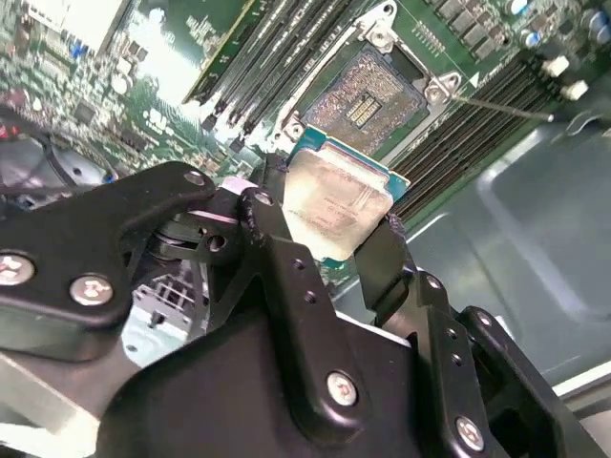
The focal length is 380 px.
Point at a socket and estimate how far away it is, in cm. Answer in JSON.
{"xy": [368, 95], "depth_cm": 22.1}
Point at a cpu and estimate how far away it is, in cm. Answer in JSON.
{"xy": [334, 202], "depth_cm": 14.6}
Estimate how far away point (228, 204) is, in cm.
11.0
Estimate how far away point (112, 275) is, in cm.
6.4
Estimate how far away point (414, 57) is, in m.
0.211
